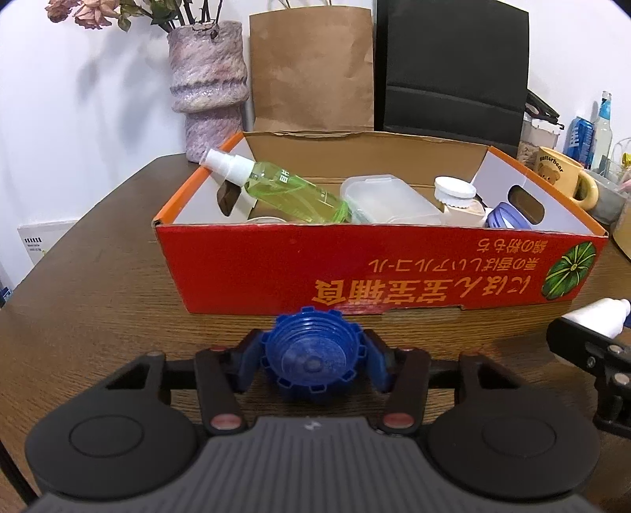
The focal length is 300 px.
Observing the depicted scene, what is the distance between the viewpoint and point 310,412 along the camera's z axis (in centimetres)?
13.2

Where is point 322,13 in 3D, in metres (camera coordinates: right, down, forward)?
(0.014, -0.405, 0.348)

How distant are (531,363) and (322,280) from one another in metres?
0.152

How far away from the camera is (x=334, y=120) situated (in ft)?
1.450

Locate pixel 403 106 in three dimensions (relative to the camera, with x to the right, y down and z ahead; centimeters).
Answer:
(13.7, -23.9, 39.0)

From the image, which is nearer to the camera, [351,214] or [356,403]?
[356,403]

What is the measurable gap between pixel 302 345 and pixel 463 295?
0.112 meters

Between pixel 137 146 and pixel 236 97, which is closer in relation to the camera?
pixel 236 97

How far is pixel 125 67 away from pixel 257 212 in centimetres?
52.1

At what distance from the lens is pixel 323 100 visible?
1.398 feet

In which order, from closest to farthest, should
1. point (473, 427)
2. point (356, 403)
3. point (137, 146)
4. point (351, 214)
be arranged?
point (473, 427), point (356, 403), point (351, 214), point (137, 146)

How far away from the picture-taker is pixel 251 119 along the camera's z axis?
1.667 ft

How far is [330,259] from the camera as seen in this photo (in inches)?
6.15

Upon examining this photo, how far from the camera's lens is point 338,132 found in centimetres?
32.9

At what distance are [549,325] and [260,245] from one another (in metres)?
0.162

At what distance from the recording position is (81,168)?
1.845ft

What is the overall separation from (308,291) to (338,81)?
0.390 metres

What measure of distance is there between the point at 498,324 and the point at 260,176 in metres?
0.212

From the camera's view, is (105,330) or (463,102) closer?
(105,330)

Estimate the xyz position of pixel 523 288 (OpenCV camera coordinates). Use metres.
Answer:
(0.154, 0.018, 0.176)

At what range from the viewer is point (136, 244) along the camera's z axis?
0.861 feet

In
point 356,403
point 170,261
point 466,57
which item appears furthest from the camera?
point 466,57

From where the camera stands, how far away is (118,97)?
0.467m
